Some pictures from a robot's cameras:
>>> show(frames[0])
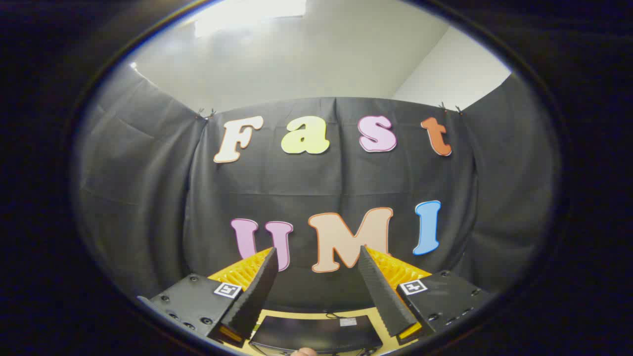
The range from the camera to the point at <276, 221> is 64.9cm.
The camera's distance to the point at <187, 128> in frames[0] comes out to 71.4cm.
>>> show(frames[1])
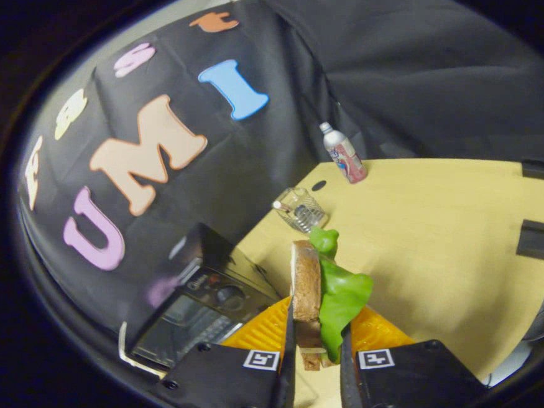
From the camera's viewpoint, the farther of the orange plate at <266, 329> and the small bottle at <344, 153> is the small bottle.
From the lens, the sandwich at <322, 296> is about 9.9cm away.
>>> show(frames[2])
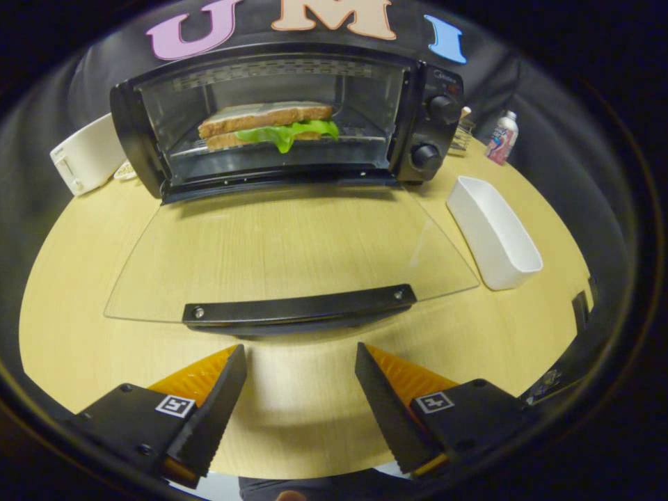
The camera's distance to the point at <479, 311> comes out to 17.9cm.
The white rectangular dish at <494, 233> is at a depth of 17.3cm.
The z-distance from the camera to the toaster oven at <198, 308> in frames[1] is 21.2cm.
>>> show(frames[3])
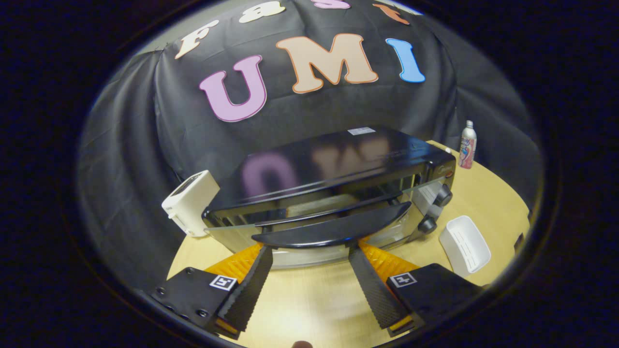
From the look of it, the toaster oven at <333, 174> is 16.9cm from the camera.
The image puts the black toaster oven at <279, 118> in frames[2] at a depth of 15.9cm.
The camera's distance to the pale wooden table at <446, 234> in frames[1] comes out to 22.1cm.
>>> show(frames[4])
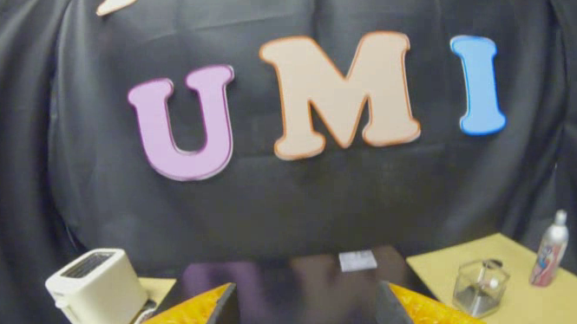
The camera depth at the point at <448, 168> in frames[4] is 67.1cm.
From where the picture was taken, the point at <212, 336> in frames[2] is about 13.8cm away.
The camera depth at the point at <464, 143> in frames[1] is 50.7cm.
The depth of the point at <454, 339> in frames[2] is 16.1cm.
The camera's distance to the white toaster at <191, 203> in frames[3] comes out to 32.5cm.
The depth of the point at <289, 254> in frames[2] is 18.9cm.
